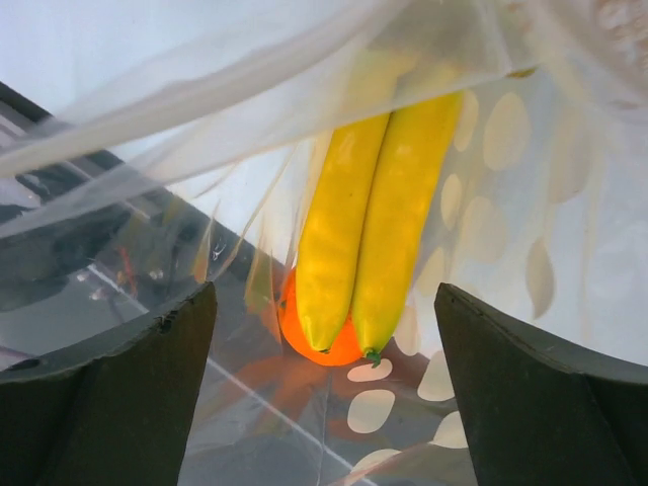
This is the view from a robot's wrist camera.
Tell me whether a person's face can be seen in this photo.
No, no face is visible.
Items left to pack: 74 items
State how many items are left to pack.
74 items
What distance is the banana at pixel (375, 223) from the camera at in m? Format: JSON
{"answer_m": 0.213}
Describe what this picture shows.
Two long yellow banana-like objects lie over a round orange object, seen with clear plastic around them and two dark gripper jaws at the lower edges.
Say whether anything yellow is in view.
Yes, there is.
